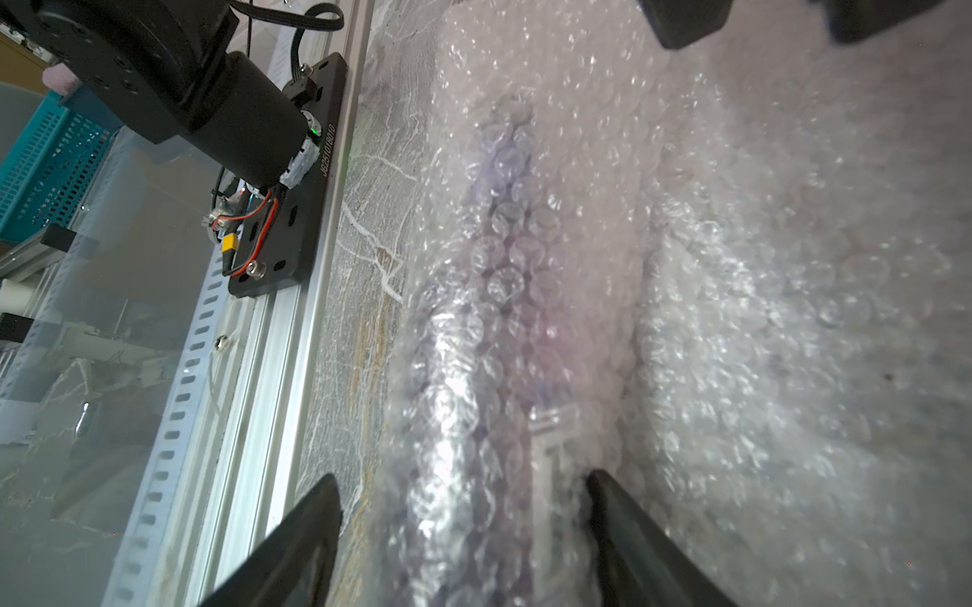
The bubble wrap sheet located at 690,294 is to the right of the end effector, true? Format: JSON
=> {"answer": true}
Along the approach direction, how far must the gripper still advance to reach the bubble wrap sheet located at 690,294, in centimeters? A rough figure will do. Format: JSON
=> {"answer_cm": 4}
